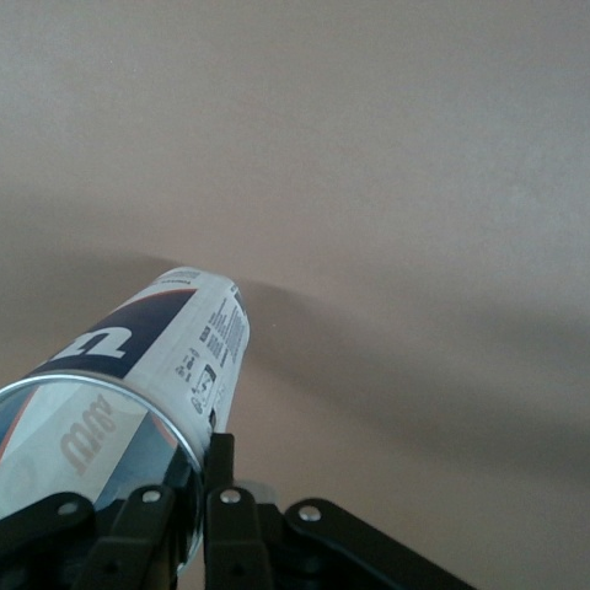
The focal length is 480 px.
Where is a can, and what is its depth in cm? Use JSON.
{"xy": [117, 414], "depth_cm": 20.4}
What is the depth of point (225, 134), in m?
0.37
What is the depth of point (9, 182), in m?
0.40
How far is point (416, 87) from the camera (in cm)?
35.3
